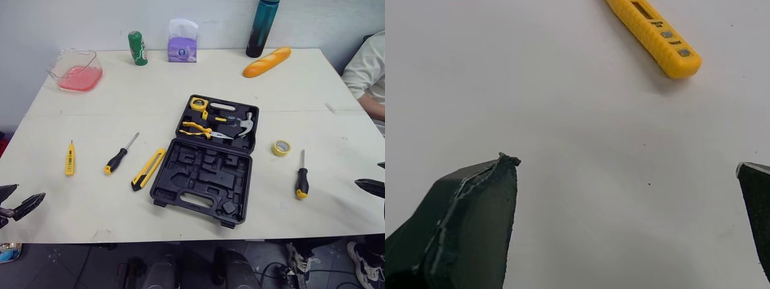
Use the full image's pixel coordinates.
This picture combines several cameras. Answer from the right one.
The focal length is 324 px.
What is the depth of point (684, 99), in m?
0.159
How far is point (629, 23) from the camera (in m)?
0.182
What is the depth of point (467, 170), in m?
0.079
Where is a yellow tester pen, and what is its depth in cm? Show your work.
Location: (652, 29)
Edge pixels: (637, 40), (662, 16)
Size in the image = √((662 - 637)² + (40 - 16)²) = 35 px
Physical size ≈ 1.8 cm
Depth = focal length · physical size / size in the image = 324 · 1.8 / 35 = 16.7 cm
